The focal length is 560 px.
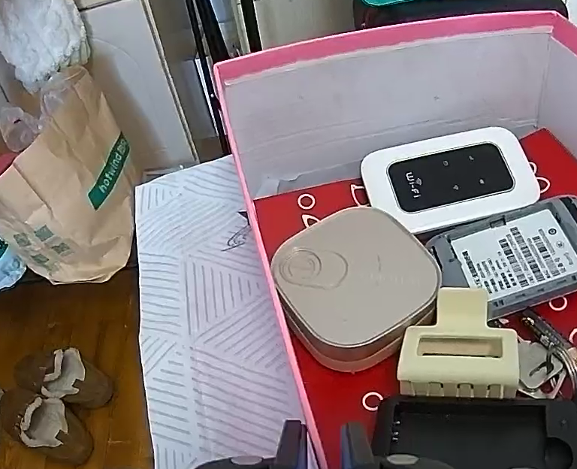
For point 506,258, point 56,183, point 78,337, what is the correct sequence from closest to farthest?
point 506,258 → point 56,183 → point 78,337

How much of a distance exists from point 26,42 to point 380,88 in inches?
35.22

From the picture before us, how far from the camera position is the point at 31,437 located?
3.090 ft

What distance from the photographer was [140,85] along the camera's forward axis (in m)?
1.203

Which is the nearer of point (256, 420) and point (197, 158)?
point (256, 420)

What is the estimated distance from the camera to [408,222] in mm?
306

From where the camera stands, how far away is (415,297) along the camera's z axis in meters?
0.258

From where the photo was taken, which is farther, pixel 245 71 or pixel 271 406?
pixel 245 71

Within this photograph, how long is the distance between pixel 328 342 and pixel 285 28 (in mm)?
918

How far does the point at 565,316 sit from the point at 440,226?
85 mm

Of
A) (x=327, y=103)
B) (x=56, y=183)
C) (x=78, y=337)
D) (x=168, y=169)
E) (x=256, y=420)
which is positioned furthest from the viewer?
(x=168, y=169)

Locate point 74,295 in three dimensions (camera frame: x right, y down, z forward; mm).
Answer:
(-495, 128, 1225)

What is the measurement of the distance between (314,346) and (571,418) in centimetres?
12.2

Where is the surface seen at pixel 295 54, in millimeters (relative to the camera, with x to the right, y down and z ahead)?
(3, -98, 295)

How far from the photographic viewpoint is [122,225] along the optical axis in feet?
3.449

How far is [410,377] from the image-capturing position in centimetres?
22.7

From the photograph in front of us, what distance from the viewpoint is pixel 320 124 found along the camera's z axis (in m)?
0.321

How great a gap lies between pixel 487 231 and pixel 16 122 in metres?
0.939

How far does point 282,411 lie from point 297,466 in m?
0.138

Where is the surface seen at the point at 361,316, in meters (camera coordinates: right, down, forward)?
(0.034, 0.038, 0.257)

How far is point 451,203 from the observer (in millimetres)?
308

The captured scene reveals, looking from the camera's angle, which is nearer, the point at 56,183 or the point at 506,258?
the point at 506,258

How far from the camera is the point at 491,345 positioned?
23.5 centimetres
